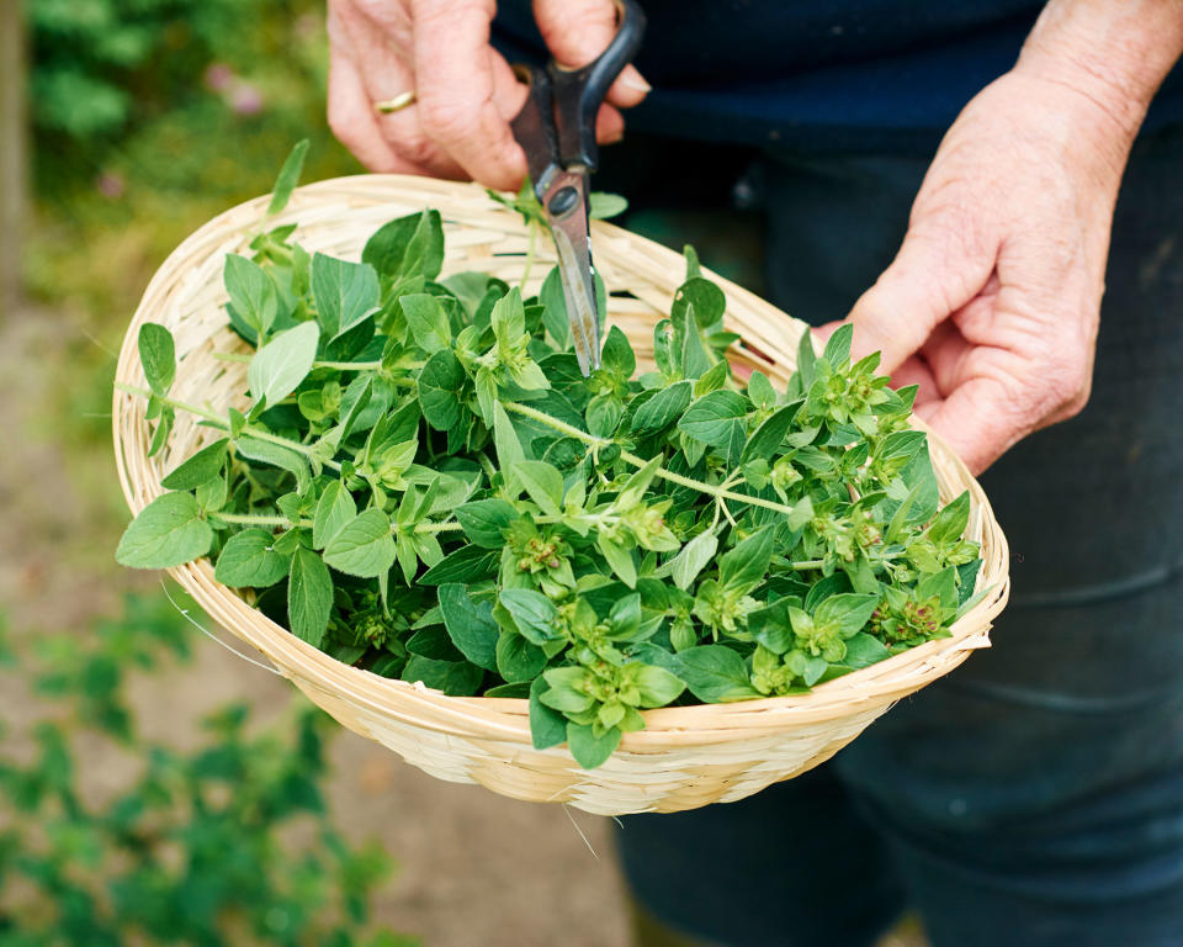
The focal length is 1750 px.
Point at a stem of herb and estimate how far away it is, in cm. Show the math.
Pixel: (642, 463)
Edge pixels: (502, 403), (790, 514)
Size in the image = √((790 − 502)² + (514 − 403)²) = 309 px
Physical size ≈ 9.2 cm
Depth = focal length × physical size / size in the image = 1750 × 9.2 / 309 = 52.1 cm
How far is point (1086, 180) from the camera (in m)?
0.61
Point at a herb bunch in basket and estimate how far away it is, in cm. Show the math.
Pixel: (548, 495)
Edge pixels: (148, 414), (974, 581)
Size in the image = √((974 − 148)² + (581 − 414)²) = 843 px
Physical size ≈ 25.1 cm
Depth = focal length × physical size / size in the image = 1750 × 25.1 / 843 = 52.1 cm
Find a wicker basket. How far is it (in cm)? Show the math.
Pixel: (502, 724)
Edge pixels: (163, 268), (828, 755)
Size in the image = √((828 − 163)² + (755 − 268)²) = 824 px
Physical size ≈ 24.1 cm
Depth = focal length × physical size / size in the image = 1750 × 24.1 / 824 = 51.2 cm
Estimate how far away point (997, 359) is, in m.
0.59
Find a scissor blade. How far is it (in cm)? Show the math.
Pixel: (574, 265)
Edge pixels: (562, 172), (589, 374)
Size in the image = √((589 − 562)² + (374 − 172)²) = 204 px
Physical size ≈ 6.9 cm
Depth = focal length × physical size / size in the image = 1750 × 6.9 / 204 = 59.2 cm
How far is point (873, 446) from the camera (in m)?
0.53
